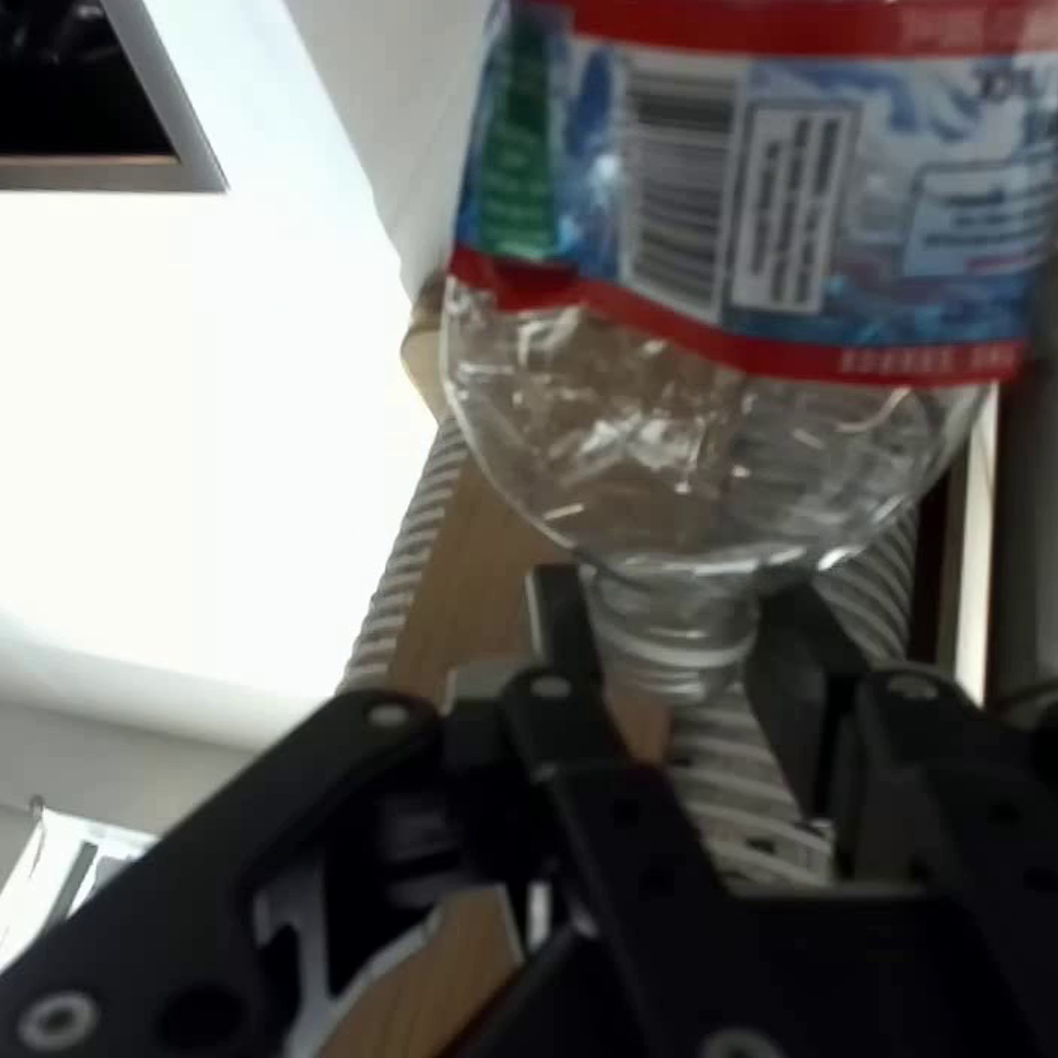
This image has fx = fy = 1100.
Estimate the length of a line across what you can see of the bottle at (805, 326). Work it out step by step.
True size: about 6.8 cm
Edge pixels: (452, 264), (1017, 364)
Apparent size = sqrt((1017 - 452)^2 + (364 - 264)^2) = 574 px
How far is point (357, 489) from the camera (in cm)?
64.4
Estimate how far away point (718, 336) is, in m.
0.122
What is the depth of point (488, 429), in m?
0.150
